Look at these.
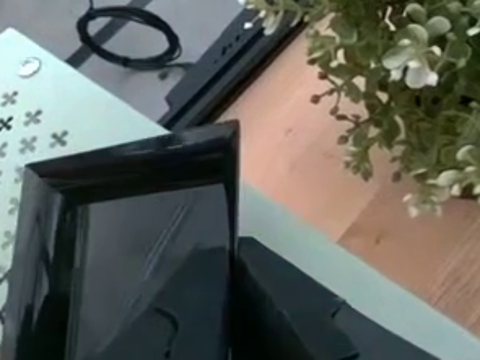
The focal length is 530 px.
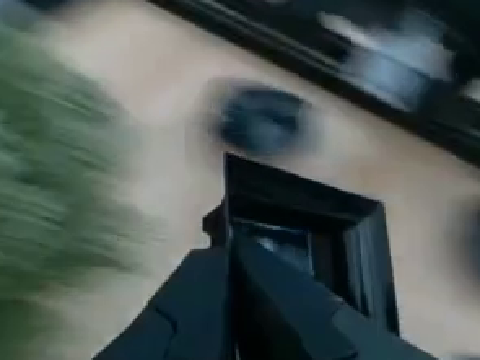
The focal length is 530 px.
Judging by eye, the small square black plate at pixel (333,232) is 5.1 in from the camera.
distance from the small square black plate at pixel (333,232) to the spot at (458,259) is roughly 14.2 in
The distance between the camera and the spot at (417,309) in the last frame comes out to 16.2 in.
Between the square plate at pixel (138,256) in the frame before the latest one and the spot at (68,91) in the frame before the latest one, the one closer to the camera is the square plate at pixel (138,256) in the frame before the latest one.
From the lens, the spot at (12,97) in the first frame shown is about 7.1 in away.
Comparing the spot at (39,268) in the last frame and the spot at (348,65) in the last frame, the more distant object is the spot at (348,65) in the last frame.
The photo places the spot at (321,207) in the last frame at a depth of 5.0 in.
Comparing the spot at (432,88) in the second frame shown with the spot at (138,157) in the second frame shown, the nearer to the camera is the spot at (138,157) in the second frame shown.
